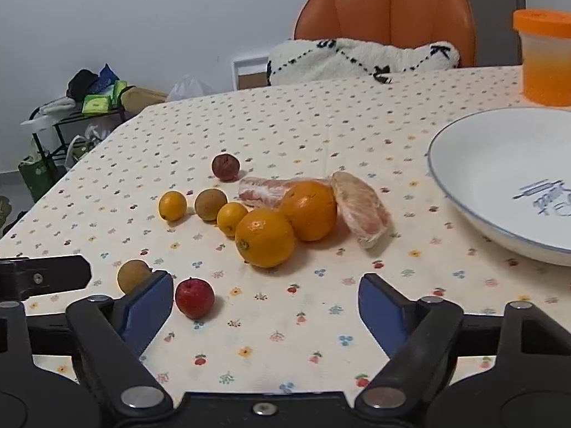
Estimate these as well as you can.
the small red fruit at x=196, y=299, width
Report lengths in cm. Answer: 2.4
Please report the distance between the lens and the orange-lidded jar. Report lengths in cm. Answer: 35.9
